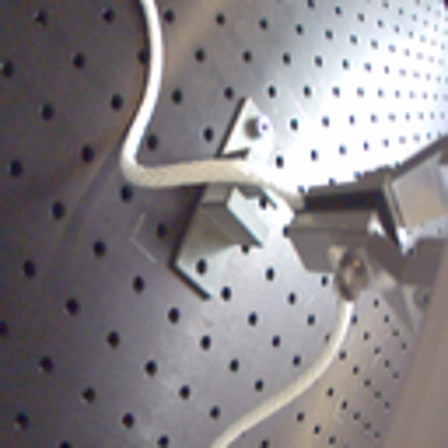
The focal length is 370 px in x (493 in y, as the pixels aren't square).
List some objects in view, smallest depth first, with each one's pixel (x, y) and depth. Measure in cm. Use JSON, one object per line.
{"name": "white cable", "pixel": [197, 173], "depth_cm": 13.8}
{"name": "gray metal block", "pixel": [232, 215], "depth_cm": 18.1}
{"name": "silver metal bracket", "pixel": [229, 218], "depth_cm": 18.6}

